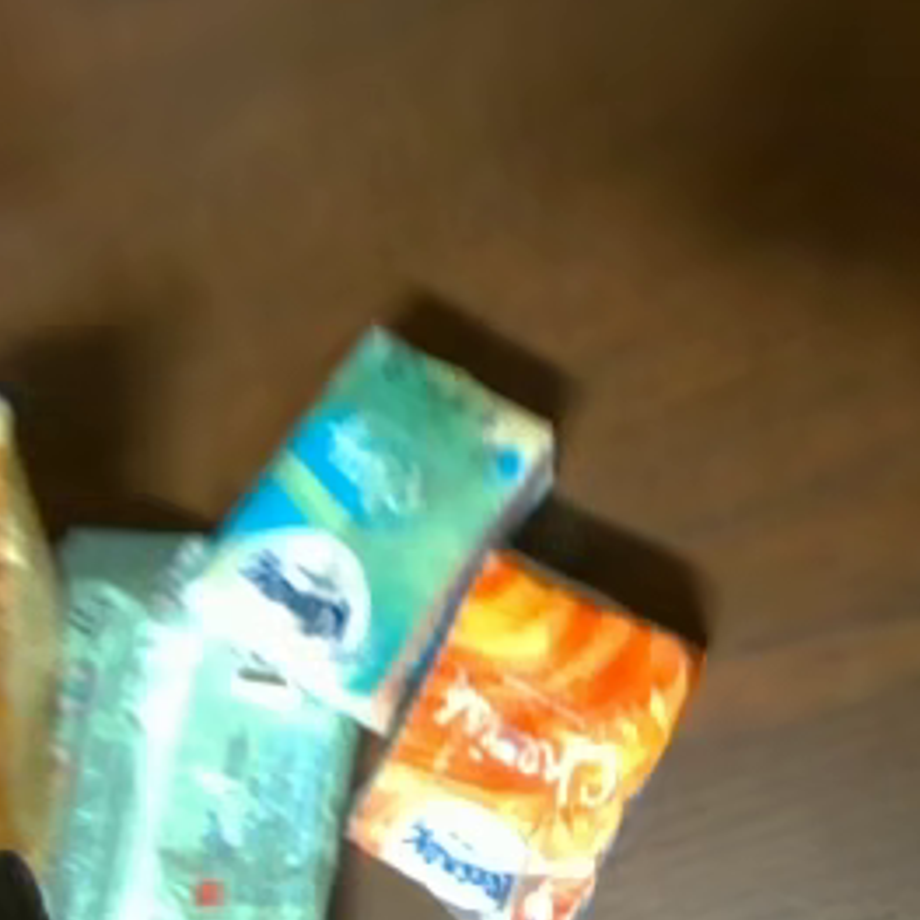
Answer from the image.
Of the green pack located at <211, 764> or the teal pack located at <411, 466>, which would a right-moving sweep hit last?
the teal pack
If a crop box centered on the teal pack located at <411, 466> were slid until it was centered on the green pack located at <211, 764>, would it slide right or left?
left
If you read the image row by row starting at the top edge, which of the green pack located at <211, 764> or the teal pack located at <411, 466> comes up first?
the teal pack
